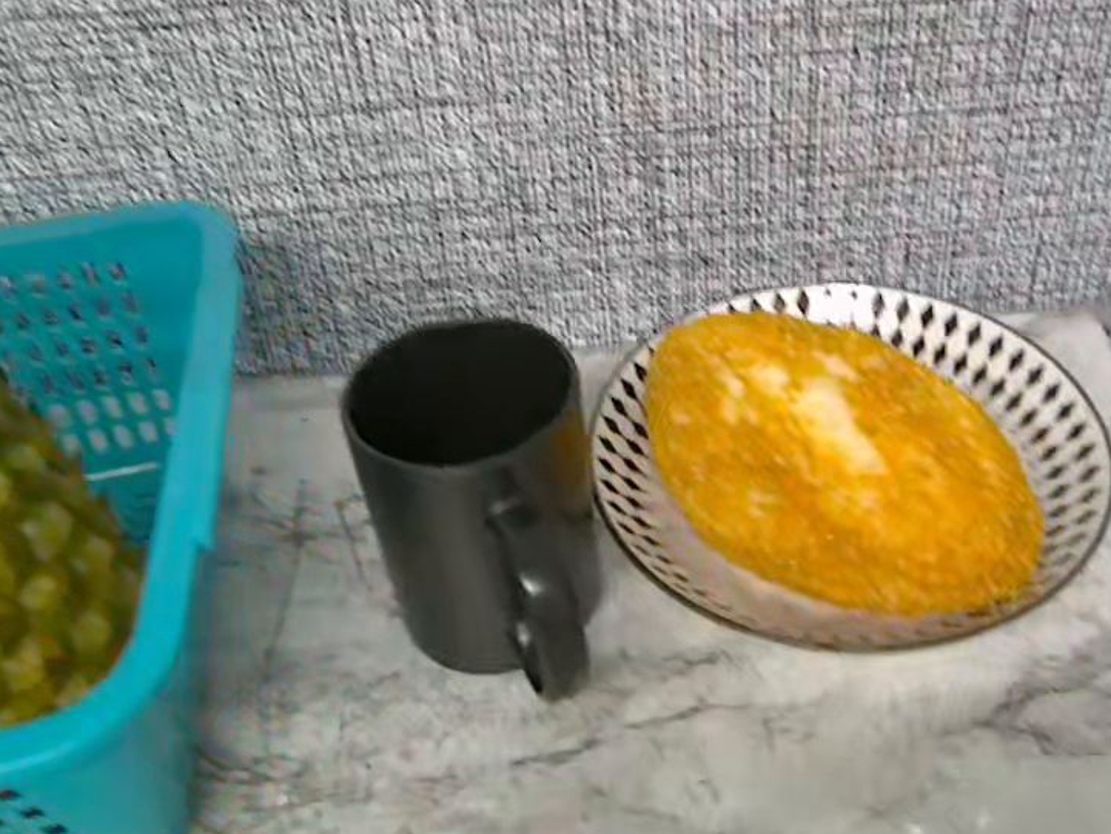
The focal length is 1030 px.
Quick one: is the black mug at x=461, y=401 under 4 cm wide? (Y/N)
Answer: N.
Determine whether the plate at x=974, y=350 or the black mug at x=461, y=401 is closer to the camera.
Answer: black mug
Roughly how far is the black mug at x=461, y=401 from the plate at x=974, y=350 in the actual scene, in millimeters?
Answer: 235
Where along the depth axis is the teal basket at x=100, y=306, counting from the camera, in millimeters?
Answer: 436
